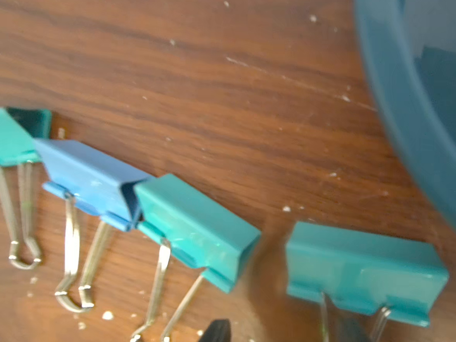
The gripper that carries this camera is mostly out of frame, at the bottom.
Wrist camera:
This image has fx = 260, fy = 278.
TCP correction for the teal binder clip at column 382, row 276: Right 40 mm, then up 20 mm
the teal binder clip at column 382, row 276 approach-axis distance ahead of gripper: 7 mm
